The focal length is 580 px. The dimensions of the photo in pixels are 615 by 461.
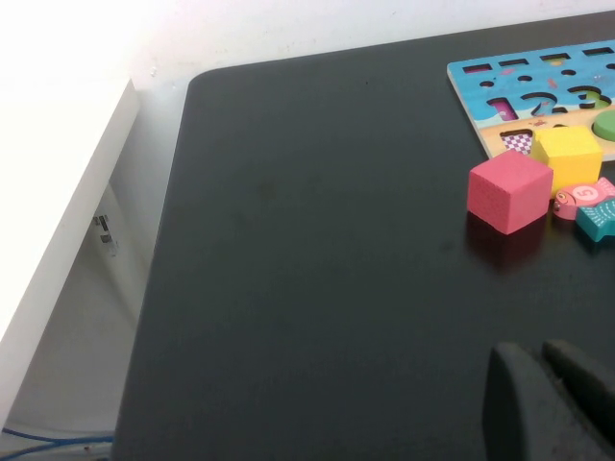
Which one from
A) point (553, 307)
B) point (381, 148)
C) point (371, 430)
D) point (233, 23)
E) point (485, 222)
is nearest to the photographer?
point (371, 430)

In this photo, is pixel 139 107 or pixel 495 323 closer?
pixel 495 323

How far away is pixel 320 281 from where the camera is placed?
379 millimetres

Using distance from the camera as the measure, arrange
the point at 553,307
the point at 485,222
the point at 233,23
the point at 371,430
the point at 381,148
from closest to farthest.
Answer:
the point at 371,430 → the point at 553,307 → the point at 485,222 → the point at 381,148 → the point at 233,23

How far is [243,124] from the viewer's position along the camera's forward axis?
562 millimetres

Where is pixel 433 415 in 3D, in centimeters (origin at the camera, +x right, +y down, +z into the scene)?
(6.6, 8.9, 29.4)

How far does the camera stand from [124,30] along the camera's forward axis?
0.653m

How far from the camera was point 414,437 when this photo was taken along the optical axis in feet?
0.935

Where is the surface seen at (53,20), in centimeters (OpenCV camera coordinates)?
(-26.9, -23.7, 63.8)

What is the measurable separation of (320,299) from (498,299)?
108 millimetres

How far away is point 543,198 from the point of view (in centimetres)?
40.0

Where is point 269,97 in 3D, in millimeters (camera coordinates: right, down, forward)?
(-33, -146, 603)

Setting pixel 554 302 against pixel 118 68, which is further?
pixel 118 68

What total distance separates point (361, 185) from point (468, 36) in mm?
316

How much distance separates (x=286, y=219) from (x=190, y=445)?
191 millimetres

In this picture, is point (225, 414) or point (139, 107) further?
point (139, 107)

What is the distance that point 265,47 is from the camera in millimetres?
679

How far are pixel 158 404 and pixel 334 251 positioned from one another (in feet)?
0.510

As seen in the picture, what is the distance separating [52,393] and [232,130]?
587 mm

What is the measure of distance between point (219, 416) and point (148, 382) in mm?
51

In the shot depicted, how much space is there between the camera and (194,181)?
490 mm

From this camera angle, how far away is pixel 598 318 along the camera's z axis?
0.336 meters

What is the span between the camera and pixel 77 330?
85.5cm
